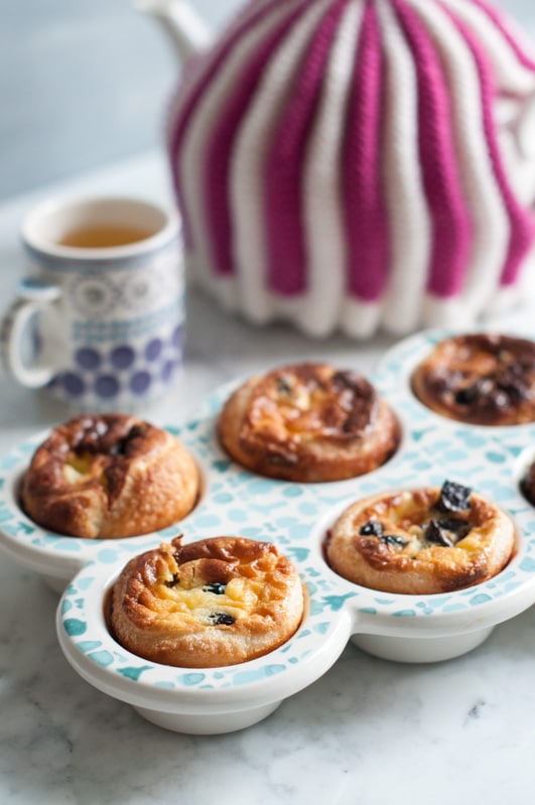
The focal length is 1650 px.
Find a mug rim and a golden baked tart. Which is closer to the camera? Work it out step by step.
Mug rim: at (107, 251), depth ~ 79.2 cm
Golden baked tart: at (207, 601), depth ~ 64.7 cm
Comparison: 64.7 < 79.2
Closer to the camera: golden baked tart
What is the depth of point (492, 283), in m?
0.86
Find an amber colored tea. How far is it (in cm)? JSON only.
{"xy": [103, 236], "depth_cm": 85.0}
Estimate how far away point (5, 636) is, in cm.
69.5
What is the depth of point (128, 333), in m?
0.80
